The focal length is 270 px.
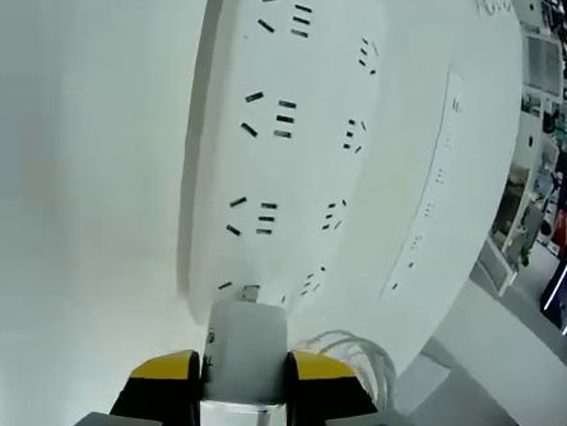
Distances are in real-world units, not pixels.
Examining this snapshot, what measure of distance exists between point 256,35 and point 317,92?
0.037 meters

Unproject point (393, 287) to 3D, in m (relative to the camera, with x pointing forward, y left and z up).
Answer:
(0.322, -0.145, -0.093)

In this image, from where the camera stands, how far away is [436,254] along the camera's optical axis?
37.5cm

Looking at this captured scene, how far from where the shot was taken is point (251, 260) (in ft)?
0.431

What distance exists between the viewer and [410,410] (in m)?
0.983

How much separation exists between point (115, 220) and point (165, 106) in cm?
6.0

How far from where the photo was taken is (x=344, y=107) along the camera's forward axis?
123 millimetres

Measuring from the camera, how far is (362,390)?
0.235 feet

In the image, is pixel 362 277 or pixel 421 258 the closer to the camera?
pixel 362 277

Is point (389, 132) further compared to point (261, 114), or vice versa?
point (389, 132)

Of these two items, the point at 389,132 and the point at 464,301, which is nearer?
the point at 389,132

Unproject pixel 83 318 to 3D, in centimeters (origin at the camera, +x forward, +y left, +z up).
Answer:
(12.0, 11.9, -6.2)

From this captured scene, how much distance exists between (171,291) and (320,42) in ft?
0.513

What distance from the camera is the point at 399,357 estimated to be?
2.011 feet

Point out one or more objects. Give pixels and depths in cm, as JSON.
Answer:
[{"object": "charger", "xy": [246, 356], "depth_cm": 9.8}]

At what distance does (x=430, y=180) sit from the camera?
0.871 ft

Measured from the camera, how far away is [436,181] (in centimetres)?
27.6

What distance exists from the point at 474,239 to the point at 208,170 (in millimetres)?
644
